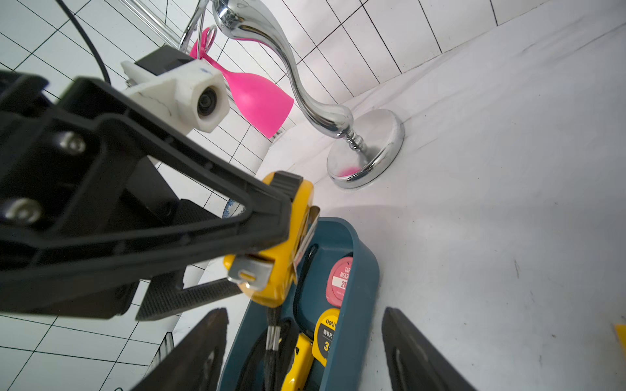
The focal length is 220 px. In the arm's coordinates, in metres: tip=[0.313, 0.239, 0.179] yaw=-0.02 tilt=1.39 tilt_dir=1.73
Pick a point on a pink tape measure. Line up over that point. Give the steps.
Pink tape measure: pixel (340, 273)
Going straight down, the gripper lands at: (449, 387)
Gap right in the picture ~ -0.072 m
Gap up in the picture ~ 0.111 m
Picture right, in the arm's axes = (cos(yaw), sin(yaw)) = (cos(-0.02), sin(-0.02)) = (1.000, -0.020)
Picture up, in the arm's axes = (-sin(yaw), cos(yaw)) = (0.020, 1.000)
Move = gap right * picture right + gap up * picture up = -0.072 * (1.000, -0.020) + 0.111 * (0.020, 1.000) = (-0.070, 0.112) m
New position = tip + move = (0.313, 0.239) + (-0.070, 0.112) = (0.243, 0.351) m
Length of the move = sqrt((-0.070)**2 + 0.112**2) = 0.132 m
Lined up to begin with (within 0.02 m)? 0.132 >= 0.02, so no
